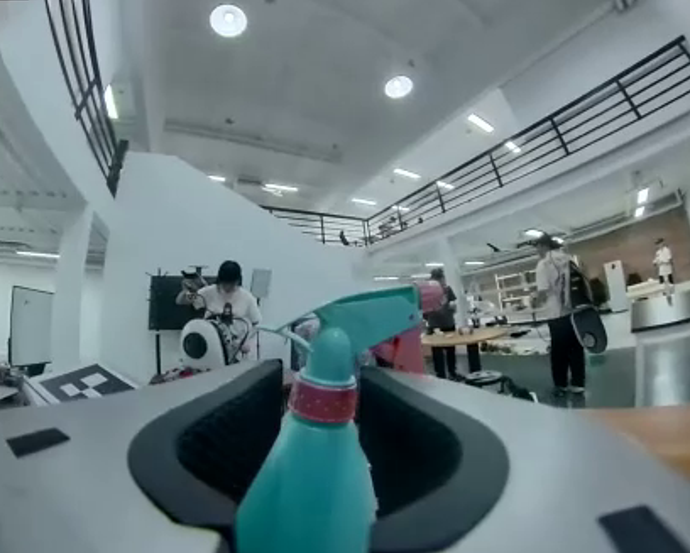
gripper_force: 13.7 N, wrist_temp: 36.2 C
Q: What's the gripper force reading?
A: 13.7 N
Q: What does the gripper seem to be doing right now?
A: It seems to be holding or closing in on a teal spray bottle.
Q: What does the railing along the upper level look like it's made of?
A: Dark painted metal
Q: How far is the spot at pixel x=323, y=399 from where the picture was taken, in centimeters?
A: 10
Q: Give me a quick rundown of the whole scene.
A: A wide-angle view from a gripper with a teal and pink spray bottle between its dark pads. Behind it is a large white indoor space with several people, tables and equipment. An upper level with a dark railing runs overhead, and ceiling lights are on.
